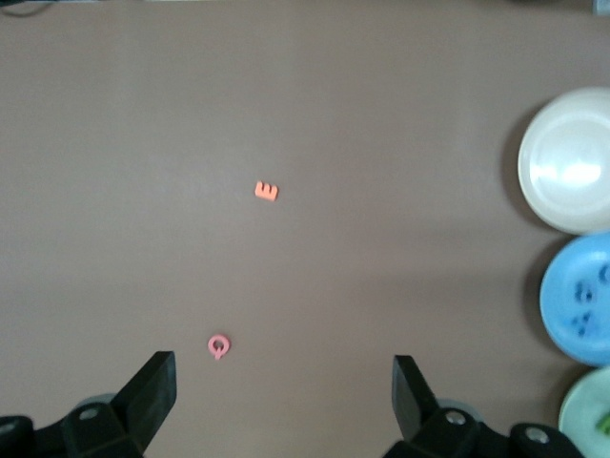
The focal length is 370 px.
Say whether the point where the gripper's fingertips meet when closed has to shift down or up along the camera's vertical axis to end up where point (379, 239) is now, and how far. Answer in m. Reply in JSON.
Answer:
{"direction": "up", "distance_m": 0.052}

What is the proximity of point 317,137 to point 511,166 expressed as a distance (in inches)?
11.43

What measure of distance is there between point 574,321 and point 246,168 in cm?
54.3

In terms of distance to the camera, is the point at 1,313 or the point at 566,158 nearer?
the point at 566,158

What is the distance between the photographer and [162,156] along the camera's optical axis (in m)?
0.57

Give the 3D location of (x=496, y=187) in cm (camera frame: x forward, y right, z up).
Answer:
(54.8, 28.0, 6.8)

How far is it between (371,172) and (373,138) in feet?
0.16

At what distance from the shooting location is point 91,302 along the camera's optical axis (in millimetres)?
591

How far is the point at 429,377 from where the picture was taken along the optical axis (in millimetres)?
573

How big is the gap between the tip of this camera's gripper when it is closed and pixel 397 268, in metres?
0.42

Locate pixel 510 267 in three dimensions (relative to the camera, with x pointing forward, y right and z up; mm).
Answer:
(555, 306, -52)

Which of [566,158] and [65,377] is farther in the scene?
[65,377]

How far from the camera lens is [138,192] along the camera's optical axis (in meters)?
0.57

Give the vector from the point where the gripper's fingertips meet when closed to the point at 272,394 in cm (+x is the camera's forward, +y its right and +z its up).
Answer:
(42.4, -4.7, -19.5)

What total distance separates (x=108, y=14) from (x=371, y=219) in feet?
1.66

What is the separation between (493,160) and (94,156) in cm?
60.9

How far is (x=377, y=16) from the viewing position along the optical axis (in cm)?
53.8

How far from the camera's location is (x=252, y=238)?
571 millimetres

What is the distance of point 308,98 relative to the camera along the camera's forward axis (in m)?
0.55

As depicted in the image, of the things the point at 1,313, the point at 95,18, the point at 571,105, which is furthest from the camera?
the point at 1,313

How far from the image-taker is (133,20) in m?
0.56

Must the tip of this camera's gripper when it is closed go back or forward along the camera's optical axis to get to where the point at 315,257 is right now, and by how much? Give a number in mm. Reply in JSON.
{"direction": "forward", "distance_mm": 404}

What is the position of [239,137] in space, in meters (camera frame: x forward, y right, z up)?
(0.561, -0.104, 0.145)

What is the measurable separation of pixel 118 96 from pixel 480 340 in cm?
67.2

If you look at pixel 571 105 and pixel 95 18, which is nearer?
pixel 571 105

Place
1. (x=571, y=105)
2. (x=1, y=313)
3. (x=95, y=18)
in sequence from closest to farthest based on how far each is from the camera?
(x=571, y=105)
(x=95, y=18)
(x=1, y=313)

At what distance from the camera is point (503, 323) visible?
561mm
